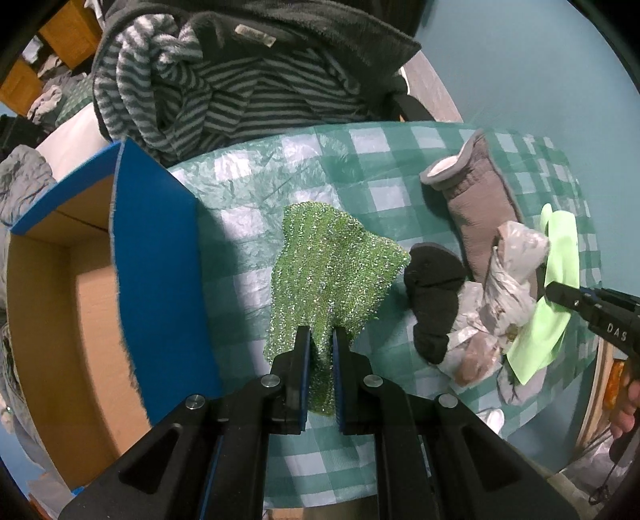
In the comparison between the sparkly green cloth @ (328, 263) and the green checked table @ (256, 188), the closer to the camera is the sparkly green cloth.
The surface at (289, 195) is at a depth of 8.2 inches.
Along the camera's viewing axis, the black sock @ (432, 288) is 6.8 inches out.
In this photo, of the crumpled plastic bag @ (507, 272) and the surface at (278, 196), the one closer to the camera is the crumpled plastic bag @ (507, 272).
